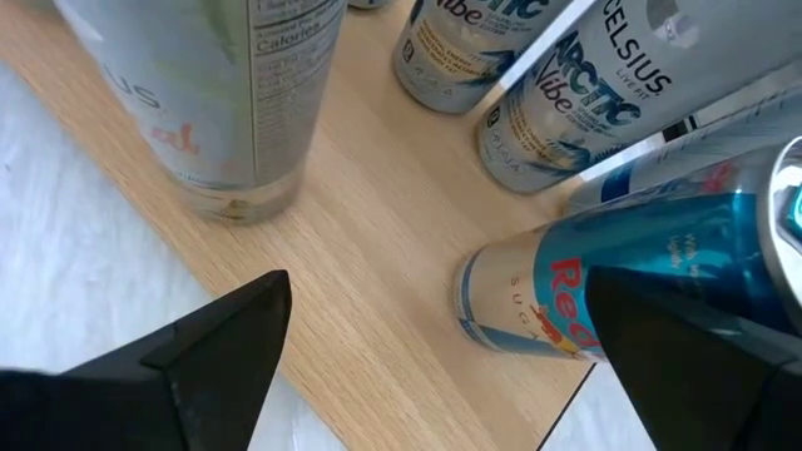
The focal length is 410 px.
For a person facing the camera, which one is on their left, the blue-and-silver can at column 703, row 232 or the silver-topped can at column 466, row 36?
the blue-and-silver can
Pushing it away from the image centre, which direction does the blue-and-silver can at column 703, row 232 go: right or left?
right
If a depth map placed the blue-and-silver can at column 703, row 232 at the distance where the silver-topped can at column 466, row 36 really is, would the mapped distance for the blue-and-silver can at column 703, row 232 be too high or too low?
too high
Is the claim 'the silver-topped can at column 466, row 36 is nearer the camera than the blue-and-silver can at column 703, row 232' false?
yes
